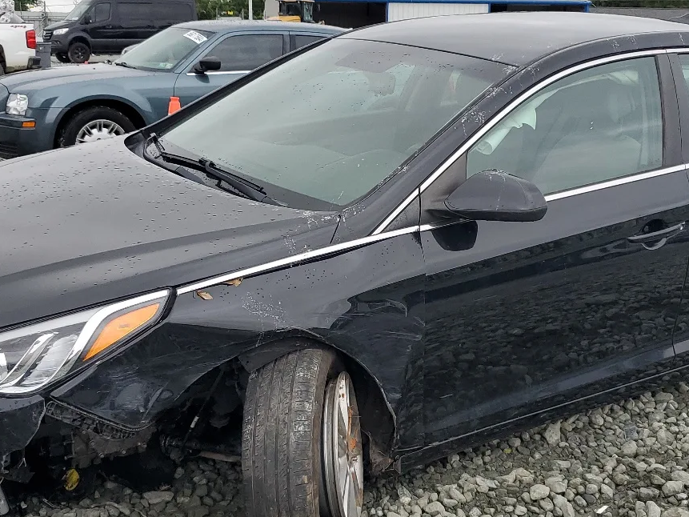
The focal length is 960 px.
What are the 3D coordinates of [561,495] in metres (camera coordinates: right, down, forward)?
(0.77, 0.84, 3.38)

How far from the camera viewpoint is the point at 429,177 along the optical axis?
9.88 ft

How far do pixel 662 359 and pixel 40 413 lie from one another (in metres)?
2.26

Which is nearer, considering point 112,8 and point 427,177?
point 427,177

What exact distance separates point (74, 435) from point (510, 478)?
159 cm

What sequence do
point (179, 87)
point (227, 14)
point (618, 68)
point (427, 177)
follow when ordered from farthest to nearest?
point (227, 14)
point (179, 87)
point (618, 68)
point (427, 177)

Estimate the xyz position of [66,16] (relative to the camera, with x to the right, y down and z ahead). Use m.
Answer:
(-8.49, -7.40, 30.13)

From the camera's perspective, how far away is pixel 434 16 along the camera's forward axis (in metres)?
4.23

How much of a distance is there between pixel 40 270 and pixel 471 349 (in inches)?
52.5

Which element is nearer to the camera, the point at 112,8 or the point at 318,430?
the point at 318,430

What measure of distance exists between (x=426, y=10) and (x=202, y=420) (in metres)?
51.8

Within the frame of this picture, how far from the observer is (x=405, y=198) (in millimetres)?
2964

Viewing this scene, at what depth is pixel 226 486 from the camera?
3.29 metres

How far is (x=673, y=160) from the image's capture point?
3542 mm

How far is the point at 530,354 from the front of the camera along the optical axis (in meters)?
3.22

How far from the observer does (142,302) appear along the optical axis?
2.62 meters

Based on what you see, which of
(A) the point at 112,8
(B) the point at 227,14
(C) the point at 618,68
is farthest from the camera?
(B) the point at 227,14

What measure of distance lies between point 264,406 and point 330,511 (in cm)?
39

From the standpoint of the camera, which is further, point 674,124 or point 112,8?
point 112,8

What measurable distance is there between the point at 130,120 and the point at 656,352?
6756 millimetres

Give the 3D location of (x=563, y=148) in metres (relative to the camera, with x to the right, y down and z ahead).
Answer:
(0.76, -0.38, 3.36)

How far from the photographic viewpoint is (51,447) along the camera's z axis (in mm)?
2767

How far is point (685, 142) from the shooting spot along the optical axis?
3.60 meters
